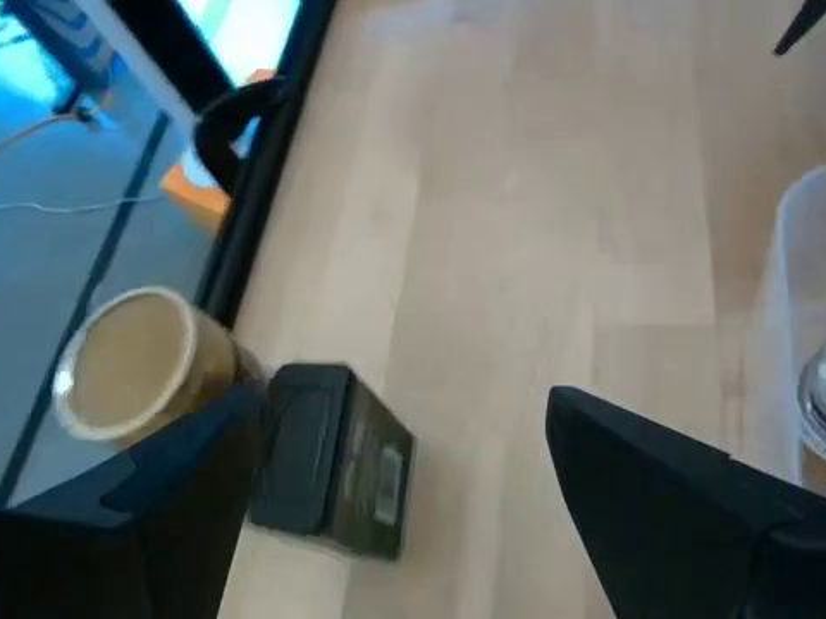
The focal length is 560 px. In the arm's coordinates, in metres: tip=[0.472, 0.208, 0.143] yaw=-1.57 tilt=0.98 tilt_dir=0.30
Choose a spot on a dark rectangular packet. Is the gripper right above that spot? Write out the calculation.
Dark rectangular packet: pixel (332, 456)
Where the gripper would land: (510, 542)
Gap right in the picture ≈ -0.041 m
Gap up in the picture ≈ 0.015 m
Picture right, in the arm's axes = (cos(yaw), sin(yaw)) = (cos(-1.57), sin(-1.57)) = (0.001, -1.000)
Picture up, in the arm's axes = (-sin(yaw), cos(yaw)) = (1.000, 0.001)
Move = gap right × picture right + gap up × picture up = -0.041 × (0.001, -1.000) + 0.015 × (1.000, 0.001) = (0.015, 0.041) m
New position = tip + move = (0.472, 0.208) + (0.015, 0.041) = (0.487, 0.249) m
Length of the move = √(0.015² + 0.041²) = 0.044 m
Lined up (within 0.02 m)? 0.044 ≥ 0.02, so no
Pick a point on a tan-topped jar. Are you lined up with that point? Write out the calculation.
Tan-topped jar: pixel (135, 365)
Where the gripper would land: (510, 542)
Gap right in the picture ≈ -0.100 m
Gap up in the picture ≈ 0.044 m
Picture right, in the arm's axes = (cos(yaw), sin(yaw)) = (cos(-1.57), sin(-1.57)) = (0.001, -1.000)
Picture up, in the arm's axes = (-sin(yaw), cos(yaw)) = (1.000, 0.001)
Move = gap right × picture right + gap up × picture up = -0.100 × (0.001, -1.000) + 0.044 × (1.000, 0.001) = (0.044, 0.100) m
New position = tip + move = (0.472, 0.208) + (0.044, 0.100) = (0.516, 0.308) m
Length of the move = √(0.044² + 0.100²) = 0.109 m
Lined up (within 0.02 m)? 0.109 ≥ 0.02, so no
